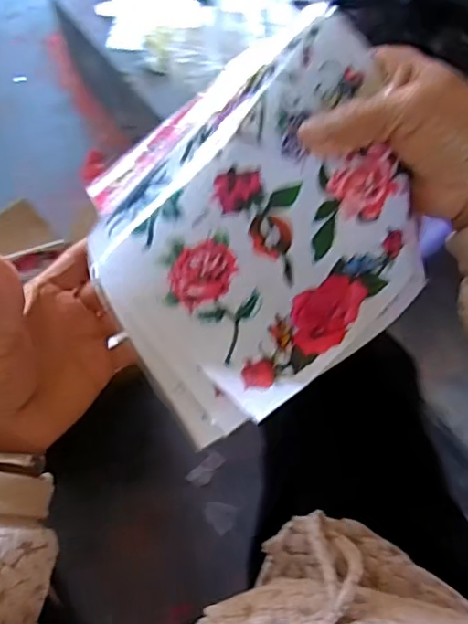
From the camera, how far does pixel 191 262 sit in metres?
0.292

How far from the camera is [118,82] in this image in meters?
1.013

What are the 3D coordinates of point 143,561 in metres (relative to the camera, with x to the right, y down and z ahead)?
(-0.133, 0.367, 0.795)

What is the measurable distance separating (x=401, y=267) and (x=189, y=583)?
68.0cm

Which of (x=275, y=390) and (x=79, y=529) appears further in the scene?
(x=79, y=529)

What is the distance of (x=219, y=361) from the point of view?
0.289 metres

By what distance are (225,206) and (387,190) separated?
0.082 meters

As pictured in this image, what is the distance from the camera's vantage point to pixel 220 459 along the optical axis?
2.763 feet

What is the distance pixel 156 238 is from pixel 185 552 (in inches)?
25.72

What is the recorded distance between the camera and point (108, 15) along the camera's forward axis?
105.9 centimetres

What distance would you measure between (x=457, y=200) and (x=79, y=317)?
220mm

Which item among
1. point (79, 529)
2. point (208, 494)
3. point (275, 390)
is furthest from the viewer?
point (208, 494)

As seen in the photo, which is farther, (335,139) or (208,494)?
(208,494)

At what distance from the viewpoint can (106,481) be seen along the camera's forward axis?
81.1 cm

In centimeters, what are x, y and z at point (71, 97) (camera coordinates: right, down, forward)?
(-34.1, -44.7, 121.2)

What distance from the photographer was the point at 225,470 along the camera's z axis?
2.758 feet

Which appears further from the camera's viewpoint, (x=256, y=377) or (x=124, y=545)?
(x=124, y=545)

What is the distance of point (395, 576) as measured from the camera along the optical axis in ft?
1.184

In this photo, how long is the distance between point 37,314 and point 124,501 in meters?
0.570

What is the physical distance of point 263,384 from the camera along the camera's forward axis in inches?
11.10

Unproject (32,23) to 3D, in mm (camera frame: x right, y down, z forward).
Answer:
(-462, -658, 1336)

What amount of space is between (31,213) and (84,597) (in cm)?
54.6

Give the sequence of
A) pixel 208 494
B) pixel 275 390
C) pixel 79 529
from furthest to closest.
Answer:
pixel 208 494 → pixel 79 529 → pixel 275 390
